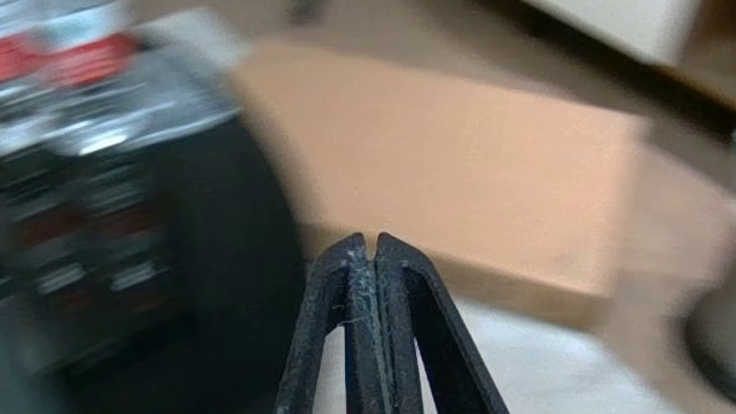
### Work out how far the surface at 362,104 is from the camera's viewpoint. Measure in cm. Reply in plain English.
The distance between the camera and the surface at 362,104 comes out to 139.0 centimeters.

### Work out which of the surface at 356,63 and the surface at 447,243 is closer to the camera. Reply in plain English.
Of the surface at 356,63 and the surface at 447,243, the lower depth value goes to the surface at 447,243.

### hey which is further back, the surface at 202,229 or the surface at 223,350
Reply in plain English.
Seen from the camera, of the surface at 202,229 and the surface at 223,350 the further one is the surface at 202,229.

### Between the surface at 40,312 and the surface at 408,22, which is at greater depth? Reply in plain English.
Given the surface at 40,312 and the surface at 408,22, the farther one from the lens is the surface at 408,22.

### I'd like to know the distance between the surface at 40,312 and the surface at 408,22. Measure in cm. Reply in plain English.
In the real scene, the surface at 40,312 and the surface at 408,22 are separated by 142.9 centimeters, point to point.

### How far is the surface at 202,229 away from the surface at 447,243, in cm? Reply in plain English.
The surface at 202,229 and the surface at 447,243 are 61.3 centimeters apart.

